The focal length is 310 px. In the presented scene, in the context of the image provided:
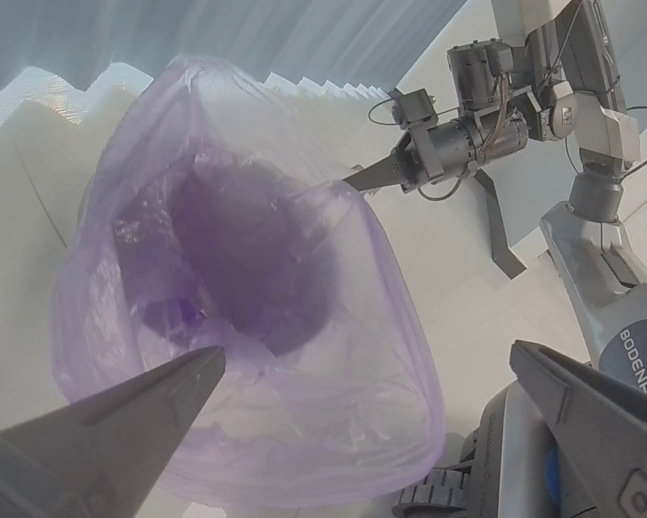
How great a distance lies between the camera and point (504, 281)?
1.224 meters

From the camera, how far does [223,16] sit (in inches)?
23.69

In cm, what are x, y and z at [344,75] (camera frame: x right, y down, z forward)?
(8.7, -88.2, 131.9)

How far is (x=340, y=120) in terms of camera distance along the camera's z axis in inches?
44.19

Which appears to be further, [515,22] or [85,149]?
[85,149]

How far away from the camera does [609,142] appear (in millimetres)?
295

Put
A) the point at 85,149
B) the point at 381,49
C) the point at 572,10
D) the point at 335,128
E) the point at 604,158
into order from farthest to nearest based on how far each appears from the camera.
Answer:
1. the point at 381,49
2. the point at 335,128
3. the point at 85,149
4. the point at 604,158
5. the point at 572,10

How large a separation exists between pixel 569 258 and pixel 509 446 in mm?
249

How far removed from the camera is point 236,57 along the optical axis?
2.442ft

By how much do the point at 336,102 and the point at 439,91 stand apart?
1.132 m

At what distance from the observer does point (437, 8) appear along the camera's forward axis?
1285 mm

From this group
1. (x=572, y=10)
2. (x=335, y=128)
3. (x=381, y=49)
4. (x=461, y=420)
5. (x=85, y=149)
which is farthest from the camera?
(x=381, y=49)

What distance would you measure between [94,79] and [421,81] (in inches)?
81.38

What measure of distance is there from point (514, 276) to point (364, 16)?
130.6cm

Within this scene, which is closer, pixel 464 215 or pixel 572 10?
pixel 572 10

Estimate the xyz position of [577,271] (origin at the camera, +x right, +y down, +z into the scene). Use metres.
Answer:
(0.310, 0.029, 0.307)

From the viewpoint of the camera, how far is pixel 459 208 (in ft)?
4.658

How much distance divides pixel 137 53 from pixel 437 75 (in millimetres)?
1963

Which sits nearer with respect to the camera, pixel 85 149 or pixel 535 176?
pixel 85 149

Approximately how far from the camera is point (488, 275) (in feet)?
3.827

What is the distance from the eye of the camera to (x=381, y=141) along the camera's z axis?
1.281 m

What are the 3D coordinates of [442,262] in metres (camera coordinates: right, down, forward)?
(0.398, 0.021, 0.995)

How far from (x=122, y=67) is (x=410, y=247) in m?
0.924
